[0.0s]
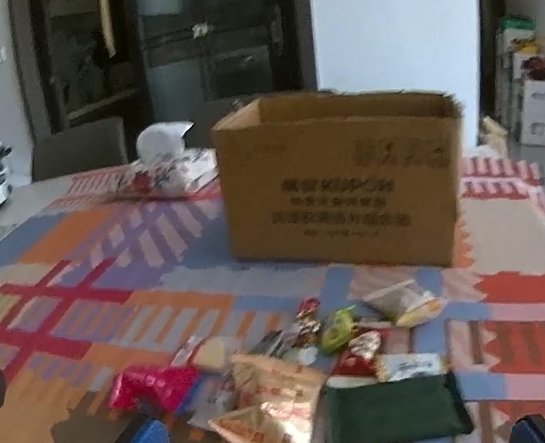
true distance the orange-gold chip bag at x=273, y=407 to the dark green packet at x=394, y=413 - 0.077 m
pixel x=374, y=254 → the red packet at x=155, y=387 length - 0.243 m
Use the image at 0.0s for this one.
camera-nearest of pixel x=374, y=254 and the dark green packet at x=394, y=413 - The dark green packet at x=394, y=413
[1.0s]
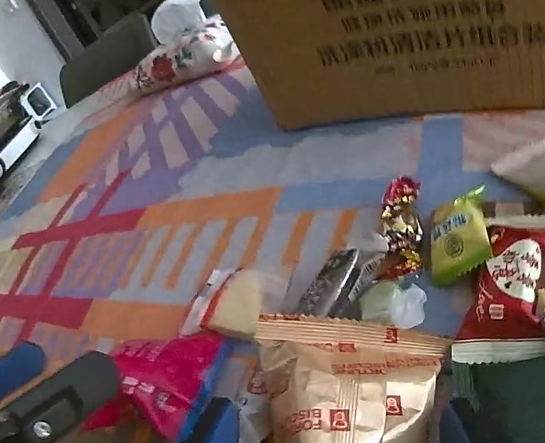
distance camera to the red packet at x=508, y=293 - 0.120 m
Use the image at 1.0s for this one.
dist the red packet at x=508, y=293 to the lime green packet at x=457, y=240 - 0.034 m
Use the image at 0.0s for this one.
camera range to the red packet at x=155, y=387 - 0.261 m
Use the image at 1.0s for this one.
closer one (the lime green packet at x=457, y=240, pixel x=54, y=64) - The lime green packet at x=457, y=240
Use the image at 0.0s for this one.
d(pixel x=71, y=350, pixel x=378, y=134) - 0.346 m
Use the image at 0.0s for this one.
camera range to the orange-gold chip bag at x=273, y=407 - 0.221 m
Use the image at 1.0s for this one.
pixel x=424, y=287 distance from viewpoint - 0.158 m
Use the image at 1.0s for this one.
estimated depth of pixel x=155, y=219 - 0.299 m
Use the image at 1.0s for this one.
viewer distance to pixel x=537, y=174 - 0.157 m
